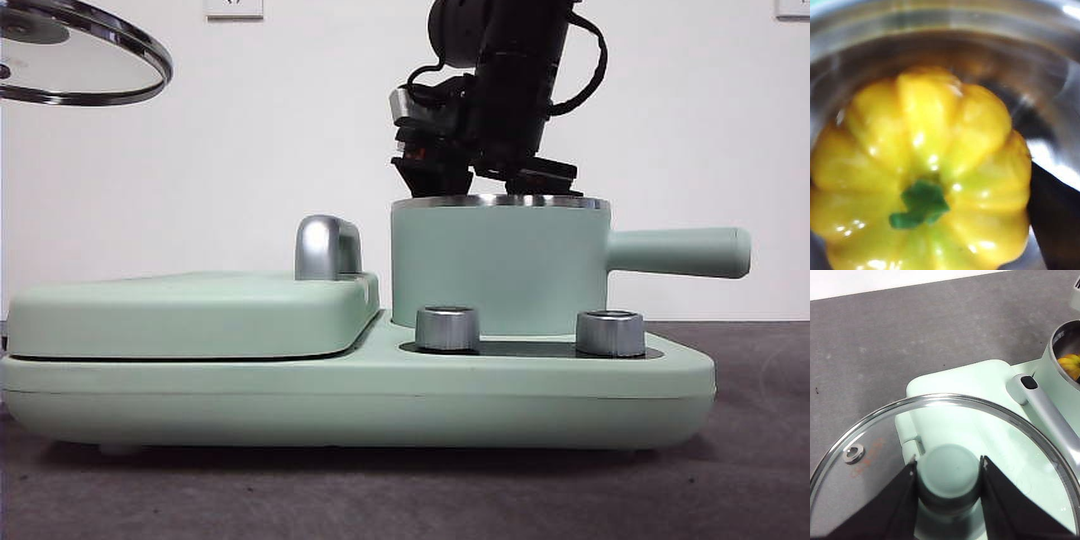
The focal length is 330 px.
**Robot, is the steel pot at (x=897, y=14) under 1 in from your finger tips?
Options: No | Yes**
No

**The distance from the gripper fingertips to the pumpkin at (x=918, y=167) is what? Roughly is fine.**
1 in

